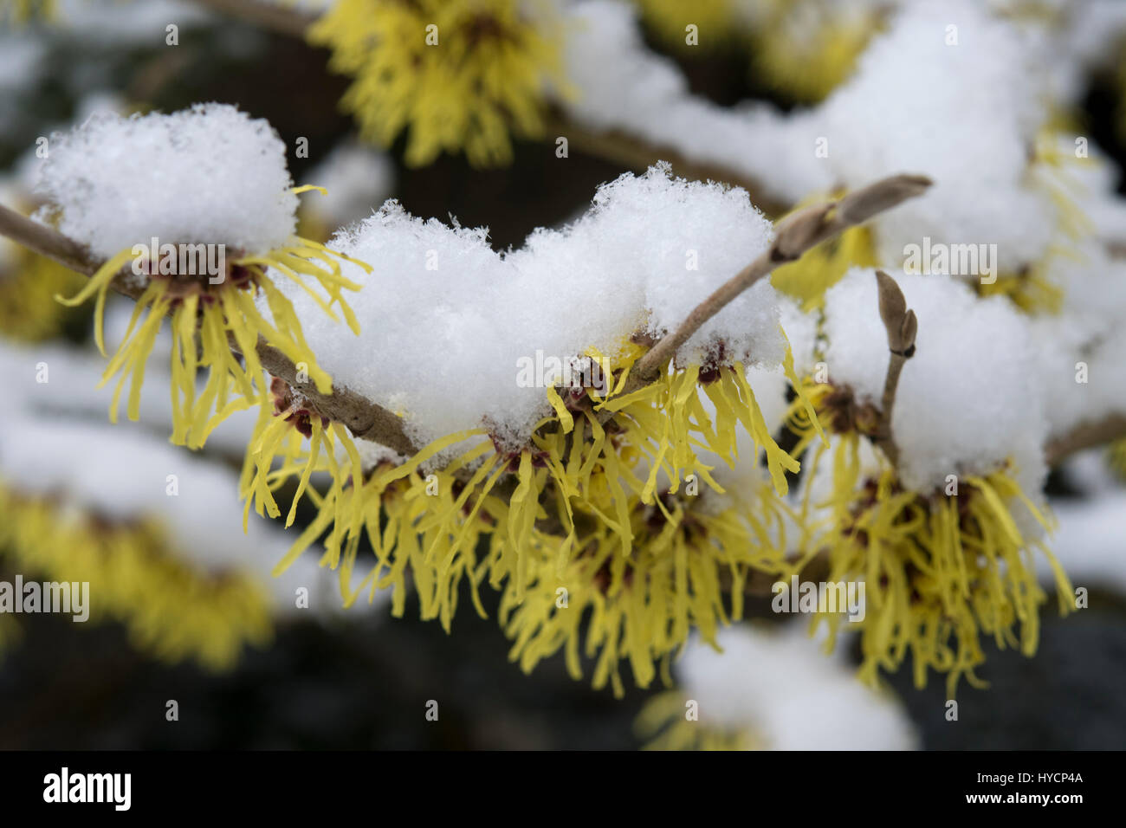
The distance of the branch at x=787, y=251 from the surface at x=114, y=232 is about 8.4 centimetres.
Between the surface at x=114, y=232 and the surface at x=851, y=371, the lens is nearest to the surface at x=114, y=232.
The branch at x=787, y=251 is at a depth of 14.5 centimetres.
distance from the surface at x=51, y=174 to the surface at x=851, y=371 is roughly 13.1 centimetres
